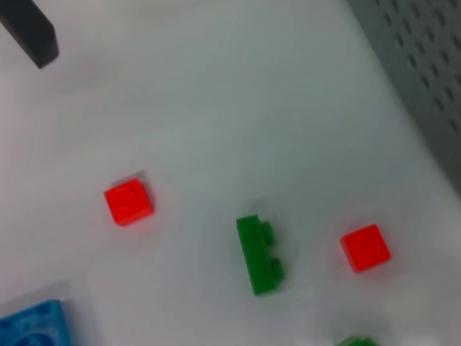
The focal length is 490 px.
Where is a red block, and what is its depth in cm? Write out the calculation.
Pixel: (127, 200)
Edge pixels: (120, 184), (136, 221)
Size in pixels = sqrt((136 - 120)**2 + (221 - 184)**2) = 40 px
Actual size ~ 1.7 cm
Distance from the camera = focal length * actual size / size in pixels = 490 * 1.7 / 40 = 20.8 cm
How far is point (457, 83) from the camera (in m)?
0.173
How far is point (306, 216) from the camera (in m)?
0.217
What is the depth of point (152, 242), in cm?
21.4
